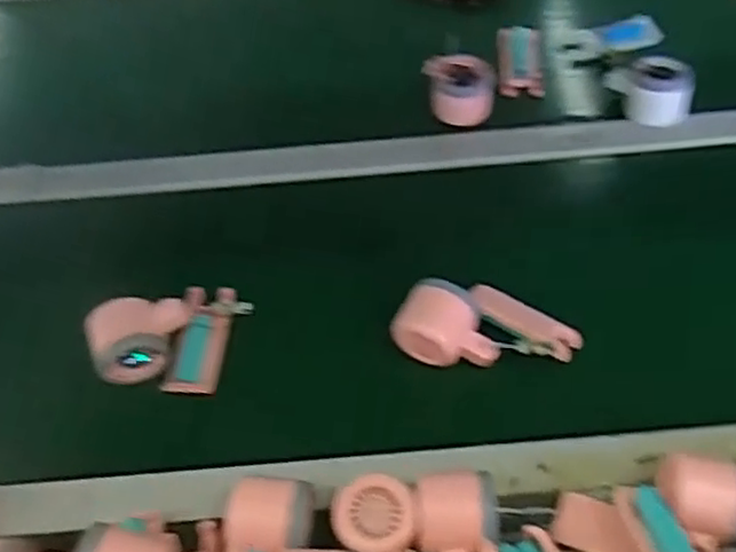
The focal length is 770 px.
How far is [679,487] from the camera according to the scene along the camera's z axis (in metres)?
0.53

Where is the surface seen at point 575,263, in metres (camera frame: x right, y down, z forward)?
(0.232, -0.013, 0.849)

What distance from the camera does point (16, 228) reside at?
1.17 metres

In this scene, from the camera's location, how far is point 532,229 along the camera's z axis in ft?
2.88

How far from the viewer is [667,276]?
77.4 centimetres

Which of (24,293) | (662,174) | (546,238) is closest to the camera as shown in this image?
(662,174)

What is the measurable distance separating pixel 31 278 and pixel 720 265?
0.98 m

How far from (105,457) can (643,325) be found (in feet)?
2.83

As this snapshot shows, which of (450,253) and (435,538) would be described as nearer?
(435,538)

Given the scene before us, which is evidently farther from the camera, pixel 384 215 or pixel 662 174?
pixel 384 215

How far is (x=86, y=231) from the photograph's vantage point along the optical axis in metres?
1.20

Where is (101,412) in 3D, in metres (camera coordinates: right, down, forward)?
(-0.422, 0.217, 1.232)

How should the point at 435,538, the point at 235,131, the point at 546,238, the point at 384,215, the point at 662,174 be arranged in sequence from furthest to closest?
the point at 235,131
the point at 384,215
the point at 546,238
the point at 662,174
the point at 435,538

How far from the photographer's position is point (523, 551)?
20.52 inches

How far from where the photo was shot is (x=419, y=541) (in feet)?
1.73

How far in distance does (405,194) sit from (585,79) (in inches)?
9.66

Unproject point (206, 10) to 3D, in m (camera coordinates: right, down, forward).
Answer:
(-0.257, -0.424, 1.237)

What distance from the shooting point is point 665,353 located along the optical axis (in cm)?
76.8

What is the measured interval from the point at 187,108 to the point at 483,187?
0.65 m

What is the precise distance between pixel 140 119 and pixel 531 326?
36.56 inches

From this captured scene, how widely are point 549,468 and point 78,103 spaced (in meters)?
1.01

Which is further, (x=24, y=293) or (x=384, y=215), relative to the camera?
(x=24, y=293)

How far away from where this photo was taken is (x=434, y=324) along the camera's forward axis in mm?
639
